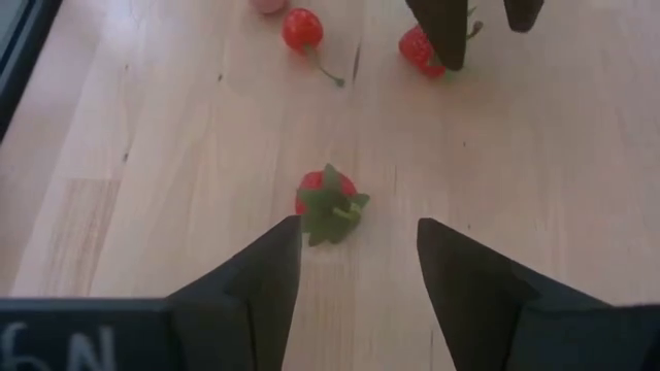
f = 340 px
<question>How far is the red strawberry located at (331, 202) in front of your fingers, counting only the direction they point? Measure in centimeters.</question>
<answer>4.5</answer>
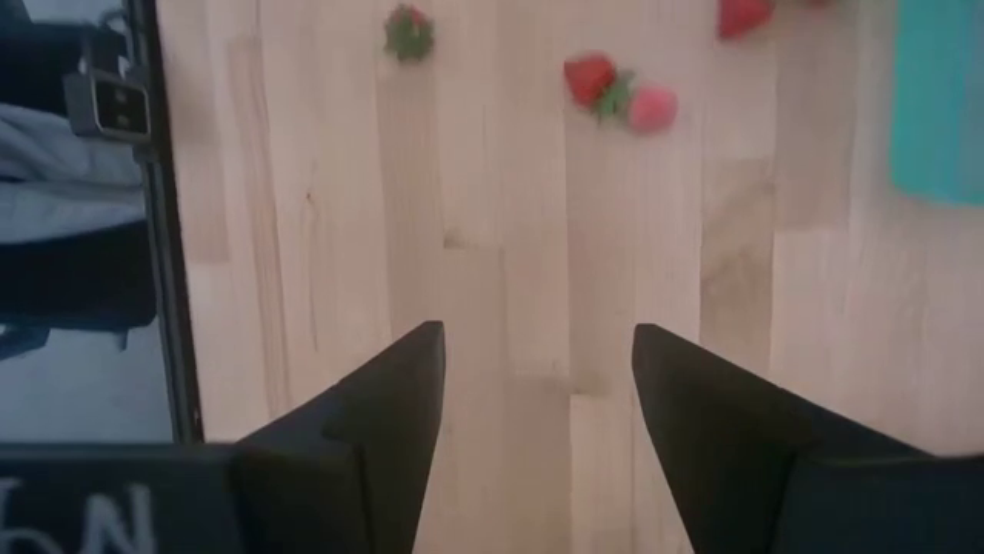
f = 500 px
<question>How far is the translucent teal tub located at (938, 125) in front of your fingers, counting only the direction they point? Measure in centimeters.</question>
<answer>23.6</answer>
